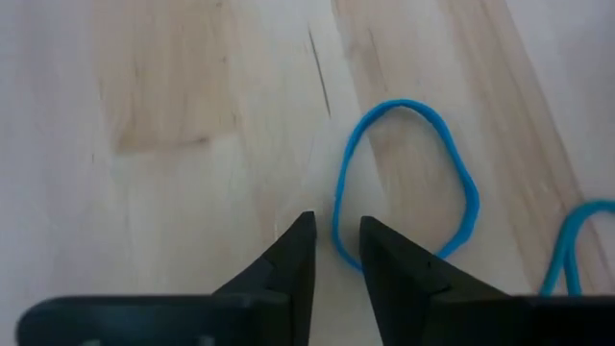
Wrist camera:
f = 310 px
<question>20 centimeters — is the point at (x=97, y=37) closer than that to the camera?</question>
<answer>Yep.</answer>
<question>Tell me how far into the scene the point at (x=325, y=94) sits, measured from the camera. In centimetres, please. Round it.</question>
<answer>12 centimeters.</answer>
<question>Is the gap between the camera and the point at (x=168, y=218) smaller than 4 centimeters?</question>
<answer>Nope.</answer>
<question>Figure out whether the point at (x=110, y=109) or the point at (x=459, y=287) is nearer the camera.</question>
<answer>The point at (x=459, y=287).</answer>
